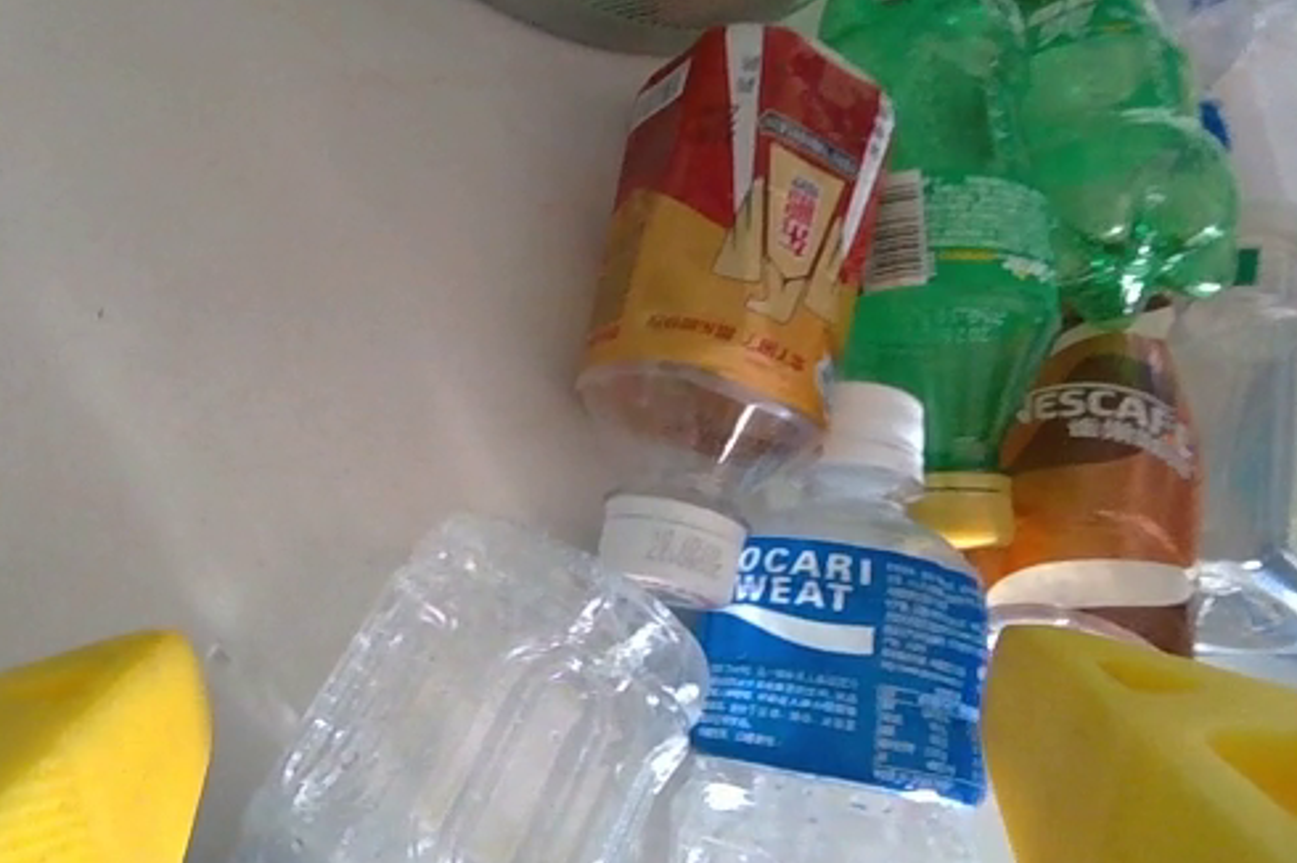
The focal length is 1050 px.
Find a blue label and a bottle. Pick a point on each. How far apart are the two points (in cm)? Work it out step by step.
Blue label: at (848, 652), depth ≈ 20.7 cm
Bottle: at (1099, 112), depth ≈ 30.4 cm
Gap across the image ≈ 16.0 cm
Depth gap = 30.4 - 20.7 = 9.7 cm
Total distance = sqrt(gap across the image^2 + depth gap^2) = sqrt(16.0^2 + 9.7^2) = 18.7 cm
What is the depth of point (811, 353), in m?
0.222
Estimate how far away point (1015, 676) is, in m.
0.087
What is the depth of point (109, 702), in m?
0.078
